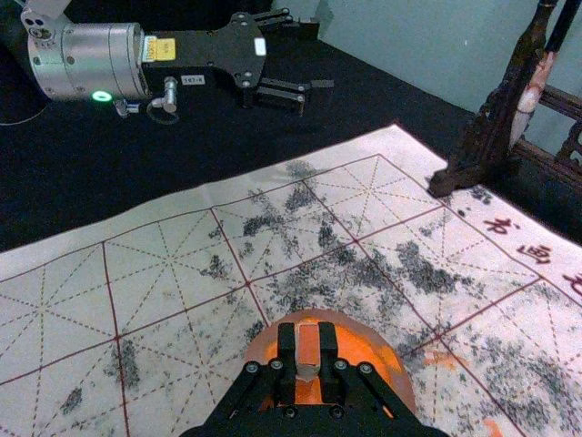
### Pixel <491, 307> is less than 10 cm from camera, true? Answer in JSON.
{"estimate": false}

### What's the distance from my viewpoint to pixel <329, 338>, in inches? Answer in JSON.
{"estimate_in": 5.8}

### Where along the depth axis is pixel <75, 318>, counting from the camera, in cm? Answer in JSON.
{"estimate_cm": 26.0}

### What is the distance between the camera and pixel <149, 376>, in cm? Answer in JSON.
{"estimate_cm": 22.7}

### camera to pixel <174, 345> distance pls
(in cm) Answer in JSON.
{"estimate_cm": 24.2}

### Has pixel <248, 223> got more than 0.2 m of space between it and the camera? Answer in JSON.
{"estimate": true}

